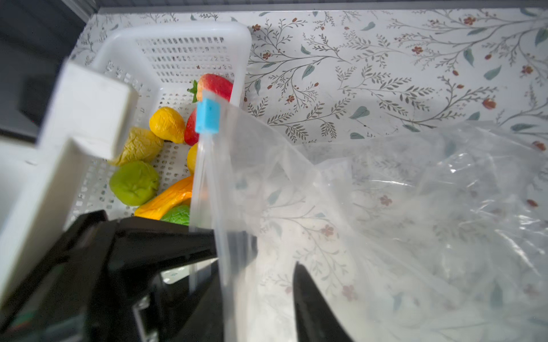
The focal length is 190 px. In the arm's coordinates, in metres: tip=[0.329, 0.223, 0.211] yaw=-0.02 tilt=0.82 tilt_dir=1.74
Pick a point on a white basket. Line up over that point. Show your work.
White basket: at (157, 57)
Spot straight below the gripper: (288, 251)
Offset right in the picture ≈ -0.215 m
Offset up in the picture ≈ 0.305 m
Picture right, in the arm's axes = (cos(yaw), sin(yaw)) = (cos(-0.02), sin(-0.02)) = (1.000, -0.020)
Picture up, in the arm's axes = (-sin(yaw), cos(yaw)) = (0.020, 1.000)
Move = offset right × picture right + offset up × picture up = -0.215 × (1.000, -0.020) + 0.305 × (0.020, 1.000) = (-0.209, 0.309) m
New position = tip + move = (0.329, 0.223) + (-0.209, 0.309) = (0.120, 0.532) m
Length of the move = √((-0.209)² + 0.309²) = 0.373 m
Lined up to begin with (within 0.02 m)? 0.373 ≥ 0.02, so no
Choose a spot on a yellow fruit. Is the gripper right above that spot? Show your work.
Yellow fruit: at (166, 122)
Spot straight below the gripper: (288, 251)
Offset right in the picture ≈ -0.187 m
Offset up in the picture ≈ 0.185 m
Picture right, in the arm's axes = (cos(yaw), sin(yaw)) = (cos(-0.02), sin(-0.02)) = (1.000, -0.020)
Picture up, in the arm's axes = (-sin(yaw), cos(yaw)) = (0.020, 1.000)
Move = offset right × picture right + offset up × picture up = -0.187 × (1.000, -0.020) + 0.185 × (0.020, 1.000) = (-0.183, 0.189) m
New position = tip + move = (0.329, 0.223) + (-0.183, 0.189) = (0.146, 0.412) m
Length of the move = √((-0.183)² + 0.189²) = 0.263 m
Lined up (within 0.02 m)? 0.263 ≥ 0.02, so no
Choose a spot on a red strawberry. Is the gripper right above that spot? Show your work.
Red strawberry: at (193, 138)
Spot straight below the gripper: (288, 251)
Offset right in the picture ≈ -0.148 m
Offset up in the picture ≈ 0.165 m
Picture right, in the arm's axes = (cos(yaw), sin(yaw)) = (cos(-0.02), sin(-0.02)) = (1.000, -0.020)
Picture up, in the arm's axes = (-sin(yaw), cos(yaw)) = (0.020, 1.000)
Move = offset right × picture right + offset up × picture up = -0.148 × (1.000, -0.020) + 0.165 × (0.020, 1.000) = (-0.145, 0.168) m
New position = tip + move = (0.329, 0.223) + (-0.145, 0.168) = (0.184, 0.391) m
Length of the move = √((-0.145)² + 0.168²) = 0.222 m
Lined up (within 0.02 m)? 0.222 ≥ 0.02, so no
